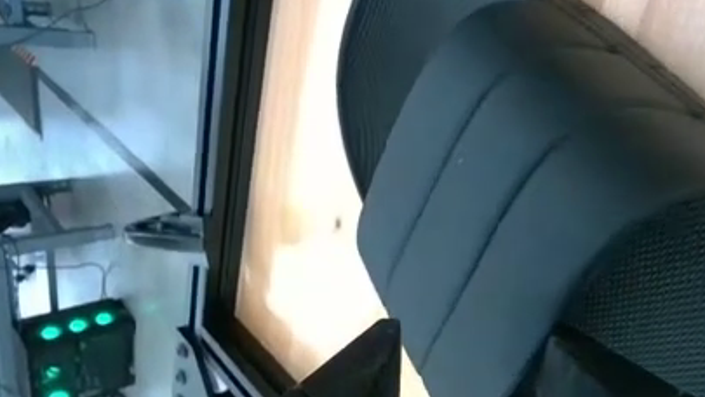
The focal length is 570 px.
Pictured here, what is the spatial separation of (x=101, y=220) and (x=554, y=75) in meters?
3.140

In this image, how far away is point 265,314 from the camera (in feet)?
0.976

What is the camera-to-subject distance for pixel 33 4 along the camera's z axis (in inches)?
100.88

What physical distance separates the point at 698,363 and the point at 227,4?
224 millimetres

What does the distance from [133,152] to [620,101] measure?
2635 millimetres

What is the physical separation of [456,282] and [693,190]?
0.050m

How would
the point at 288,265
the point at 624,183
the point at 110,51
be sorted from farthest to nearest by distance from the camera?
1. the point at 110,51
2. the point at 288,265
3. the point at 624,183

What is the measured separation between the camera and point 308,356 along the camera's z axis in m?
0.272

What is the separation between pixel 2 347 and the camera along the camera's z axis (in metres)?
2.719

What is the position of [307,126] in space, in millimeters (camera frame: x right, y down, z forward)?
(-18, -30, 250)

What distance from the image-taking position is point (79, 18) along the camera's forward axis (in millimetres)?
2668

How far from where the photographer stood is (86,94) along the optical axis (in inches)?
112.26

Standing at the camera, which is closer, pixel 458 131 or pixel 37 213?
pixel 458 131

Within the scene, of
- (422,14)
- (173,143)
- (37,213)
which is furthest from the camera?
(37,213)

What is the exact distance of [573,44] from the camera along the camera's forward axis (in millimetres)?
118

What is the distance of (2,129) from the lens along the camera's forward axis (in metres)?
4.046

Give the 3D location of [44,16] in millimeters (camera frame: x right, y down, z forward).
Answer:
(-1290, -760, 2623)

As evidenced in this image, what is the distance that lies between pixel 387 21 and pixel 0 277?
9.723 ft

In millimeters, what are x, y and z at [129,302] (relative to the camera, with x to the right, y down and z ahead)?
(-1078, 513, 2859)

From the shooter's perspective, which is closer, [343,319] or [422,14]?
[422,14]

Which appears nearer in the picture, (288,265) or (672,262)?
(672,262)

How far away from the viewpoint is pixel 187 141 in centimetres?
216.5

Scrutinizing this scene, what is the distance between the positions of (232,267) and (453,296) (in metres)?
0.207
